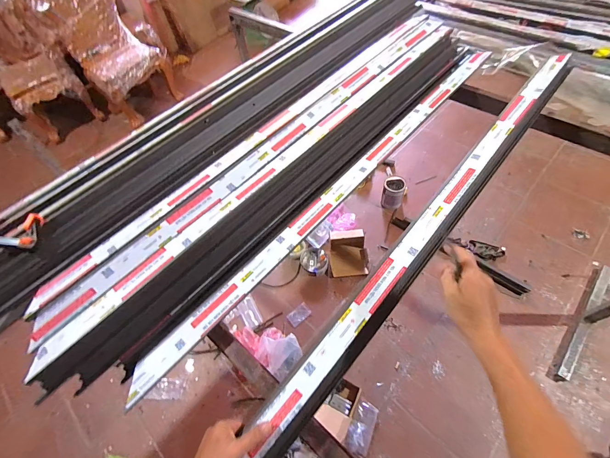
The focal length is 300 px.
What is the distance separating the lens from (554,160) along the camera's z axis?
1.89 metres

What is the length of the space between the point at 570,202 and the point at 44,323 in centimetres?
230.2

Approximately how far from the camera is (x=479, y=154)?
2.362 feet

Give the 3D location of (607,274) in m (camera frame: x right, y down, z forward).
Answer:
(1.441, 0.218, 1.419)

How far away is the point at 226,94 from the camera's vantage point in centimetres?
98.6

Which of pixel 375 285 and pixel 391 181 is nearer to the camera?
pixel 375 285

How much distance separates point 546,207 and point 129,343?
2067mm

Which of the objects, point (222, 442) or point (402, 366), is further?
point (402, 366)

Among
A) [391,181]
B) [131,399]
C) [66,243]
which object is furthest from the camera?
[391,181]

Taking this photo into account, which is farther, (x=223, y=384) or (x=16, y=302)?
(x=223, y=384)

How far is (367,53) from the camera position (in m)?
0.97

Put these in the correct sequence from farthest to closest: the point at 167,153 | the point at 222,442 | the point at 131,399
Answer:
the point at 167,153 → the point at 131,399 → the point at 222,442

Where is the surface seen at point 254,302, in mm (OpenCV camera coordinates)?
(-255, 371, 1508)

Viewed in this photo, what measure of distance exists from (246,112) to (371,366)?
1169 mm

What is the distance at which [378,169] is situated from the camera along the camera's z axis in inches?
76.27

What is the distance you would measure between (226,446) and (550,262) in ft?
5.79

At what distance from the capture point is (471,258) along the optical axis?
18.52 inches

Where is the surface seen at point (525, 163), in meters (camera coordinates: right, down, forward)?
(1.426, -0.423, 1.924)

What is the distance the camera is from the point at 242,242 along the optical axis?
2.303 ft

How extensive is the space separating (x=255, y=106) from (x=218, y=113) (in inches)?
4.69

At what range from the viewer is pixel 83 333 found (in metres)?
0.53

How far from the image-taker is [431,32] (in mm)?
998

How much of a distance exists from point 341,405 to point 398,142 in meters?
1.07
